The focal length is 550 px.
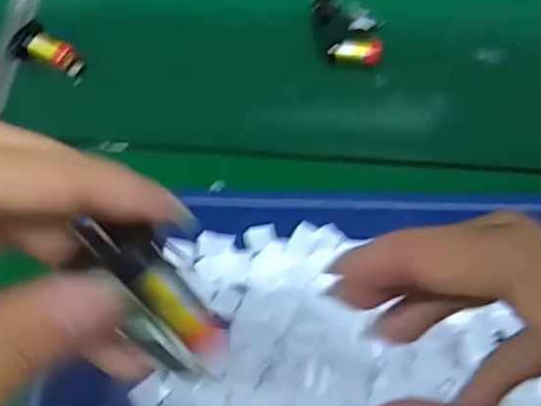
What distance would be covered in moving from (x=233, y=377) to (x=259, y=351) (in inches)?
0.79

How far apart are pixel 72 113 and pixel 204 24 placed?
0.236m

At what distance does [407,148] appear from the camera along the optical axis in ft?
2.494

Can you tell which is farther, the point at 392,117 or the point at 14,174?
the point at 392,117

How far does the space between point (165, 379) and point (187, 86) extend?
1.974 feet

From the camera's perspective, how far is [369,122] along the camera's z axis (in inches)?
31.32

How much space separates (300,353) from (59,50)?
0.895 ft

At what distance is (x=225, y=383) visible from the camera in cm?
30.7

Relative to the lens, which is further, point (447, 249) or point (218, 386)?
point (218, 386)

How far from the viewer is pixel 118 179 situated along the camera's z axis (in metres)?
0.138

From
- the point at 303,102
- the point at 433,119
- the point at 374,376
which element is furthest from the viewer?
the point at 303,102

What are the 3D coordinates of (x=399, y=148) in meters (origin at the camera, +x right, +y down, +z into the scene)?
(0.180, -0.077, 0.771)

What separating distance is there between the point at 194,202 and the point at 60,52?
0.161 m

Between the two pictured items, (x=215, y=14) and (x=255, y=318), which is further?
(x=215, y=14)

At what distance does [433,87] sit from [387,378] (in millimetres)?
517

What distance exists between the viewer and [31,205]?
0.131 m

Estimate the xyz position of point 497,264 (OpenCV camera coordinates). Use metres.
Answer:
(0.048, 0.013, 0.117)

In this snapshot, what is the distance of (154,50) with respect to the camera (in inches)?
32.57

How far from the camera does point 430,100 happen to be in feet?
2.393

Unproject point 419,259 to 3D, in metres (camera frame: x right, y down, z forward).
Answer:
(0.034, 0.013, 0.128)

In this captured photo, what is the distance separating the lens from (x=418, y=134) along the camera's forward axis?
748 mm

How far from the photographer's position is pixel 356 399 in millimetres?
290

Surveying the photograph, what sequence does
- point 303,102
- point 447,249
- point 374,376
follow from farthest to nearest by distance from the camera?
point 303,102, point 374,376, point 447,249
